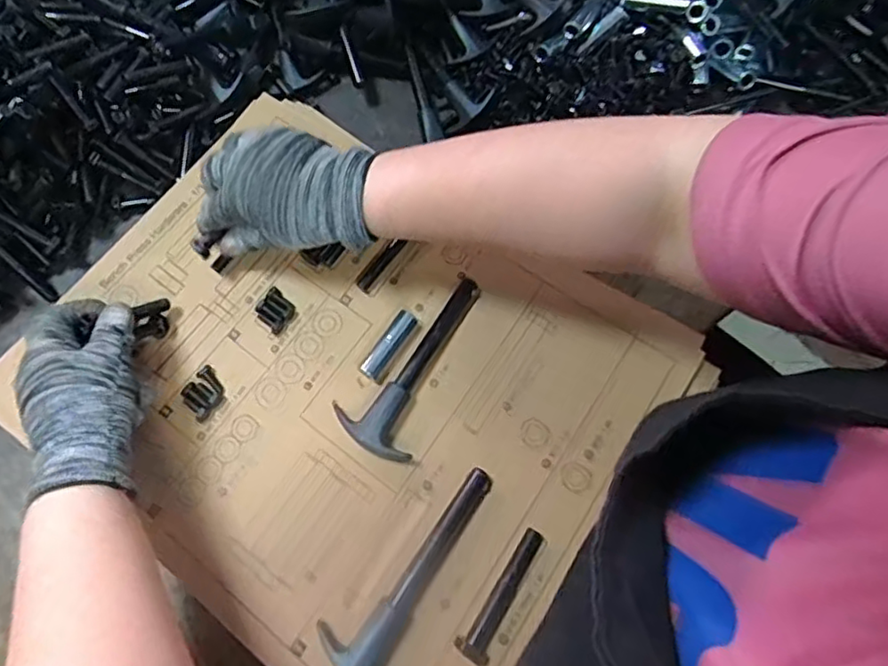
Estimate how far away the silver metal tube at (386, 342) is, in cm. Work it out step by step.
Edge pixels: (411, 312), (367, 378)
Physical size ≈ 5.3 cm
Size in pixels = √((411 − 367)² + (378 − 312)²) = 79 px
Focal length ≈ 620 px
Depth = focal length × physical size ÷ size in pixels = 620 × 5.3 ÷ 79 = 41.6 cm
